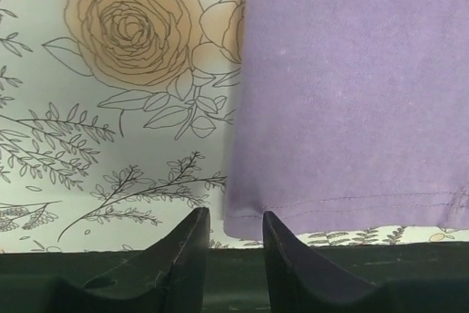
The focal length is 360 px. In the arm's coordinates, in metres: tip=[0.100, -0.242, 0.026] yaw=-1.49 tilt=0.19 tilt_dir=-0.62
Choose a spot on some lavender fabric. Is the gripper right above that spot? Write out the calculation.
Lavender fabric: pixel (385, 109)
Where the gripper would land: (229, 198)
Gap right in the image ~ 0.058 m
Gap up in the image ~ 0.043 m
Image right, in the arm's axes = (cos(yaw), sin(yaw)) = (cos(-1.49), sin(-1.49)) = (0.081, -0.997)
Image up, in the arm's axes = (-sin(yaw), cos(yaw)) = (0.997, 0.081)
Move = gap right * image right + gap up * image up = 0.058 * (0.081, -0.997) + 0.043 * (0.997, 0.081) = (0.048, -0.054) m
New position = tip + move = (0.100, -0.242) + (0.048, -0.054) = (0.148, -0.296) m
Length of the move = sqrt(0.048**2 + (-0.054)**2) = 0.072 m
Lined up (within 0.02 m)? 0.072 >= 0.02, so no
